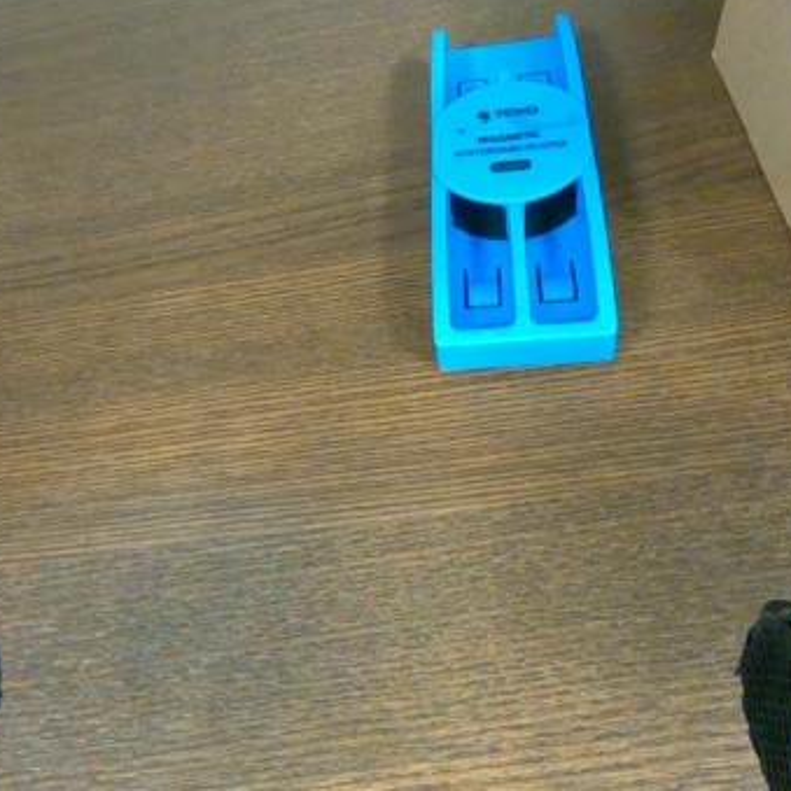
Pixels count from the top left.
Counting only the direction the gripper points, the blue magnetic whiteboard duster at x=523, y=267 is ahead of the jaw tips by 14.3 cm.
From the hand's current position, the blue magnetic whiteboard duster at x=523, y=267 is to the right.
